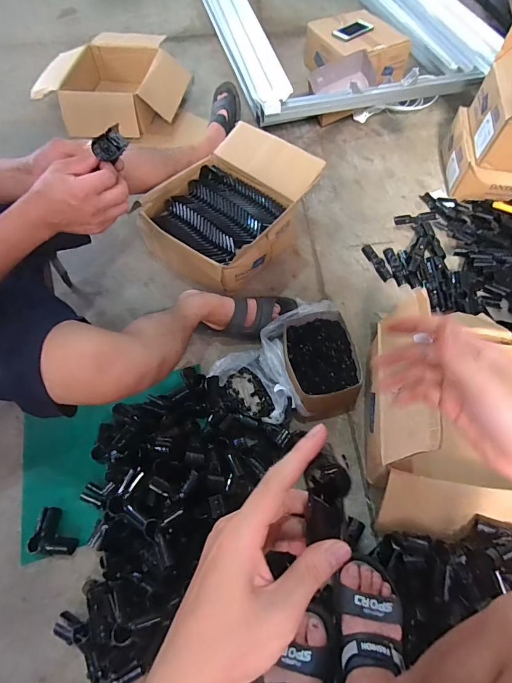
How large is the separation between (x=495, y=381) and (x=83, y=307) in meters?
0.98

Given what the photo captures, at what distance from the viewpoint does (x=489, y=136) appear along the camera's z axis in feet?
3.28

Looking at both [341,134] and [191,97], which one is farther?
[191,97]

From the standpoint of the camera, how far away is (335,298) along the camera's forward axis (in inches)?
39.35

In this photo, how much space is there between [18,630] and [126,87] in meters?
1.77

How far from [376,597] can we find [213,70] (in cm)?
179.8

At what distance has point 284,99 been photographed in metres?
1.14

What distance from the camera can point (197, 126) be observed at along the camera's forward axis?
1.34 meters

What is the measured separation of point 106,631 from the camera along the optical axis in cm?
60.8

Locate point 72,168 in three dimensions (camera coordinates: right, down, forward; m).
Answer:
(-0.258, -0.244, 0.533)

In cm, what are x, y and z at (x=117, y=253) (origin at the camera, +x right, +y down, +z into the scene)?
(-39.4, -25.0, 108.0)

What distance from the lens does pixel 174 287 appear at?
102.6 cm

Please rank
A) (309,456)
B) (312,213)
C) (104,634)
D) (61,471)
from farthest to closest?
1. (312,213)
2. (61,471)
3. (104,634)
4. (309,456)

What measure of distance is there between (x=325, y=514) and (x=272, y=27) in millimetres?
2213

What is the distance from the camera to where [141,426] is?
2.468 feet

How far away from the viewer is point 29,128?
1484 millimetres

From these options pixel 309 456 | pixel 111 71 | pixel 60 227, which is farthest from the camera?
pixel 111 71

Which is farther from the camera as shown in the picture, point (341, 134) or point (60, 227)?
point (341, 134)

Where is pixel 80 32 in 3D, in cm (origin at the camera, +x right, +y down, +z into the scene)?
(-82.8, -146.0, 179.3)

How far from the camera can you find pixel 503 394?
0.892 ft

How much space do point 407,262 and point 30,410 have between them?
0.93 metres

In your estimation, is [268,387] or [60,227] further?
[268,387]

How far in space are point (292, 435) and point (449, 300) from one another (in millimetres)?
536
